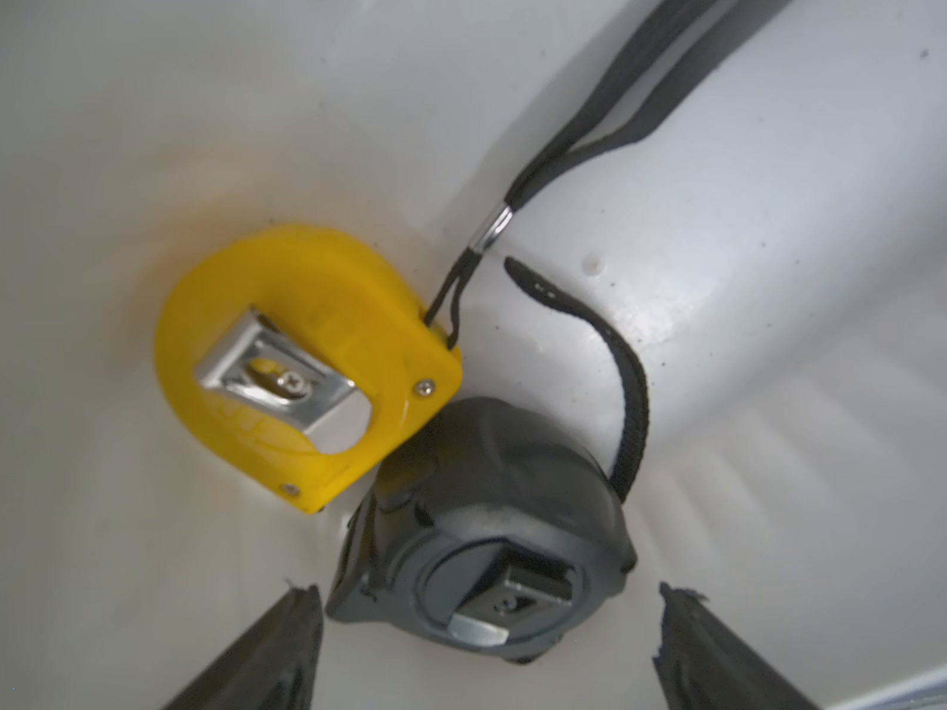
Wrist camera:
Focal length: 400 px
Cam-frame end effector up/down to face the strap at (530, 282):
up
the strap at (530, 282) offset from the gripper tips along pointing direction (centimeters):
3
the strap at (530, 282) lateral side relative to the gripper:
right
